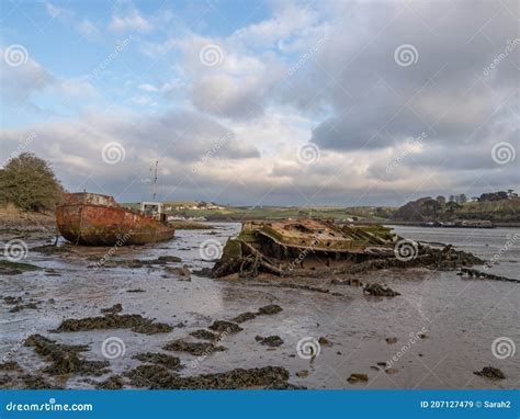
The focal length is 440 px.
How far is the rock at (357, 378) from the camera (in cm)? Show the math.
Edges: (346, 378), (368, 377)
Actual size: about 31.9 cm
Size in pixels = sqrt((368 - 346)^2 + (378 - 377)^2) = 22 px
Depth = focal length * actual size / size in pixels = 440 * 31.9 / 22 = 638.0 cm
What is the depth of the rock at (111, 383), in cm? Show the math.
Edges: (96, 384), (123, 384)
Actual size: about 35.2 cm
Size in pixels = 123 - 96 = 27 px
Depth = focal length * actual size / size in pixels = 440 * 35.2 / 27 = 573.6 cm
